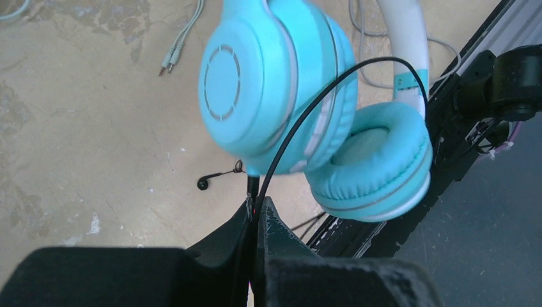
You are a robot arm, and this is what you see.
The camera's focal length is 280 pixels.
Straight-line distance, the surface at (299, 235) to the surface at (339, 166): 279 mm.
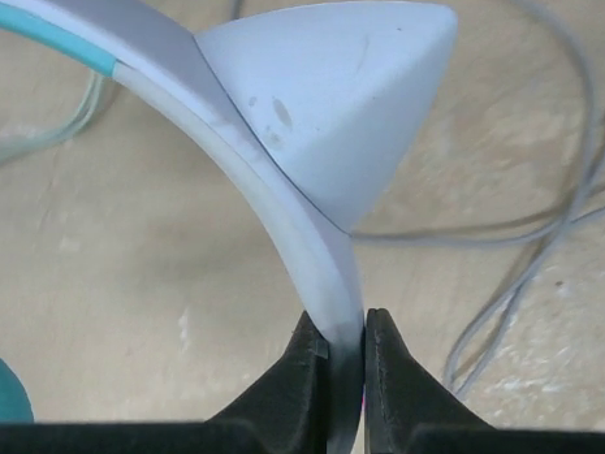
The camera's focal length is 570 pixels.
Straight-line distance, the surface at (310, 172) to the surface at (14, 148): 268 mm.
